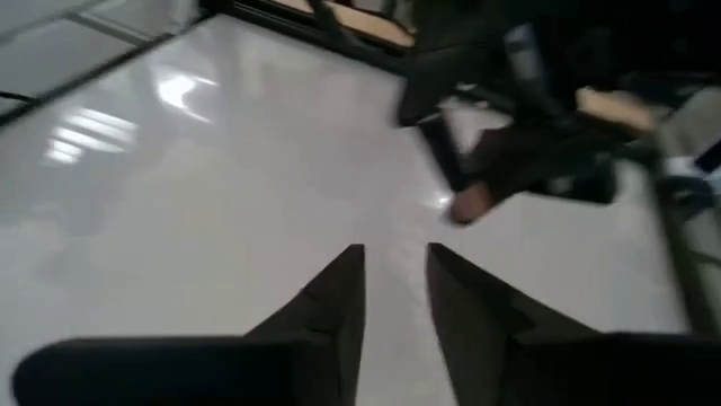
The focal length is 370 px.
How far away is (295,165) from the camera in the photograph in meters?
0.420

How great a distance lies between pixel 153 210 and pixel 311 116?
22.8cm

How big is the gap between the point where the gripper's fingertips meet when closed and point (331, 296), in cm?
4.1

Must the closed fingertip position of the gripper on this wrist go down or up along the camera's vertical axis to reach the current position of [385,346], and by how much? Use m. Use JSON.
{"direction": "down", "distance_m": 0.100}

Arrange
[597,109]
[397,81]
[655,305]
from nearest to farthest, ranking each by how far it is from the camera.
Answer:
1. [655,305]
2. [397,81]
3. [597,109]

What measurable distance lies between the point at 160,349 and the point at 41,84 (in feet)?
1.857

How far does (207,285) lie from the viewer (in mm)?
306

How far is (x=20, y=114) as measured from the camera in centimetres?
40.0

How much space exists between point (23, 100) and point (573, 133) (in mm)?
548

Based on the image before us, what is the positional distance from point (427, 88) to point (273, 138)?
0.332 meters

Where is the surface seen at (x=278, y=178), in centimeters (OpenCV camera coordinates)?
(-8.7, -2.7, 40.1)

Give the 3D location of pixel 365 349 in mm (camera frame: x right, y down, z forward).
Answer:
(6, 119, 296)

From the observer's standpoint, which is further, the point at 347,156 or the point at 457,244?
the point at 347,156

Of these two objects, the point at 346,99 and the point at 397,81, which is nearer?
the point at 346,99

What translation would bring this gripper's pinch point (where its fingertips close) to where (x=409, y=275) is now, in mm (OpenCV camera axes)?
(39, 51, 240)

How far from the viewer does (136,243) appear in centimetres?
32.1

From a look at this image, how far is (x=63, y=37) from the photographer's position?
0.511 metres

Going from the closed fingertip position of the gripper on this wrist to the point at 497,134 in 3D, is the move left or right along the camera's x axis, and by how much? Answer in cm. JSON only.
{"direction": "right", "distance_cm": 6.6}

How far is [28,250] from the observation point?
29.8 cm

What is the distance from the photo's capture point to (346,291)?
7.4cm

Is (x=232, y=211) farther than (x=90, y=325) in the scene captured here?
Yes

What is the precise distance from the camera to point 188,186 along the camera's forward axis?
37.2 centimetres

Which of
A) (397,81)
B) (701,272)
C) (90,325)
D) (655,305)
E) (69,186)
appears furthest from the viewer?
(397,81)

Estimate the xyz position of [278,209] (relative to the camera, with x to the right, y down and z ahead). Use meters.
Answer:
(-0.081, 0.006, 0.374)

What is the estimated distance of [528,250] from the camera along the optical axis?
399 millimetres

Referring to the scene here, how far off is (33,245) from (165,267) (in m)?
0.109

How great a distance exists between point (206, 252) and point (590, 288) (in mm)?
387
